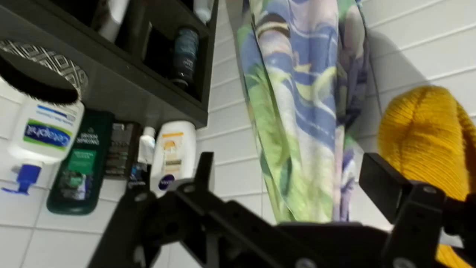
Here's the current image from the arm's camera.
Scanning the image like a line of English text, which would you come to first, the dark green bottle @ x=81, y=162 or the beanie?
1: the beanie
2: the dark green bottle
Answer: 2: the dark green bottle
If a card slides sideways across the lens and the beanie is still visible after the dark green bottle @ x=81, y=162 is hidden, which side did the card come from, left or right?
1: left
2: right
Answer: 1: left
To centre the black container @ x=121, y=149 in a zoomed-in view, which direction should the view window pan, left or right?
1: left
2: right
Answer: 1: left
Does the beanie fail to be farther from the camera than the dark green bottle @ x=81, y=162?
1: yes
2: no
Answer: 1: yes
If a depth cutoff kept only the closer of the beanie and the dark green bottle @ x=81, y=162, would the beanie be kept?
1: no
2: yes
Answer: 2: yes
